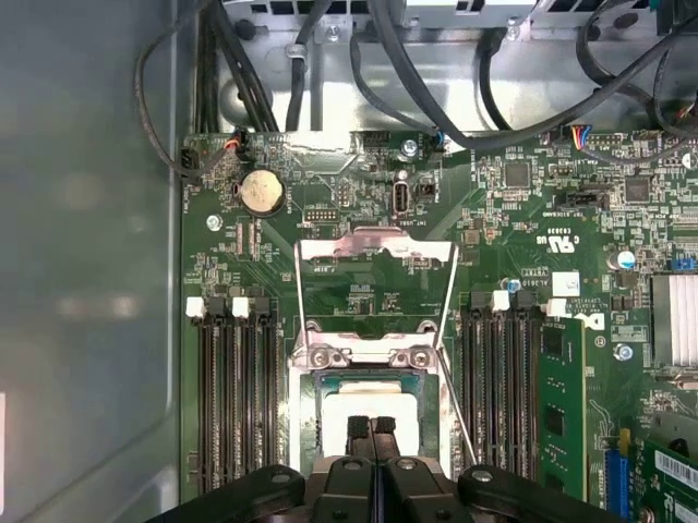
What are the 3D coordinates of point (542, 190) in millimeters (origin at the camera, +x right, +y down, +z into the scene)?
(95, -37, 208)

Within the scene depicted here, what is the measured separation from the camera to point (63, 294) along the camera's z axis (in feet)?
0.412

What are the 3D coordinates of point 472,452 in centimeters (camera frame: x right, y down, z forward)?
(5.9, 8.7, 20.1)

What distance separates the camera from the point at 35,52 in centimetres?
11.1

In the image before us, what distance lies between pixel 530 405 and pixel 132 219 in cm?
19.1

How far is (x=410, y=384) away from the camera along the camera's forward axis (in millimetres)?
200

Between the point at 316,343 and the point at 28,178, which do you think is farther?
the point at 316,343

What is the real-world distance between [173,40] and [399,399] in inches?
7.73

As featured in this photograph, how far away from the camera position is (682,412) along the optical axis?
0.664ft

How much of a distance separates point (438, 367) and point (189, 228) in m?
0.137

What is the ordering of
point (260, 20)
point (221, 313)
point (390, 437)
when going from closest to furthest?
1. point (390, 437)
2. point (221, 313)
3. point (260, 20)

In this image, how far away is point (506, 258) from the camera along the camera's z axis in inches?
8.13

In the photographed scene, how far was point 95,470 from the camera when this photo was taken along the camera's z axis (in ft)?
0.468

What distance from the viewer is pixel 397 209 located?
0.650 feet

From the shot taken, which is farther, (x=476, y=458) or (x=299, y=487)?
(x=476, y=458)

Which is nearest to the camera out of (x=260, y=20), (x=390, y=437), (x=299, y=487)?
(x=299, y=487)

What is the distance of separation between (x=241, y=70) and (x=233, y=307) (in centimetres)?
12.3

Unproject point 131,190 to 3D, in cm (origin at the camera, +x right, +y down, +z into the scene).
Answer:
(-8.3, -3.0, 16.7)

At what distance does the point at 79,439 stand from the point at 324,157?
0.150m

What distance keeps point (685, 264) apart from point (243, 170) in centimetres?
21.4

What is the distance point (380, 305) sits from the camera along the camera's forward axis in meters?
0.206

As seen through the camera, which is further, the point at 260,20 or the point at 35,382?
the point at 260,20

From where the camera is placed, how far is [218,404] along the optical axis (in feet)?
0.672
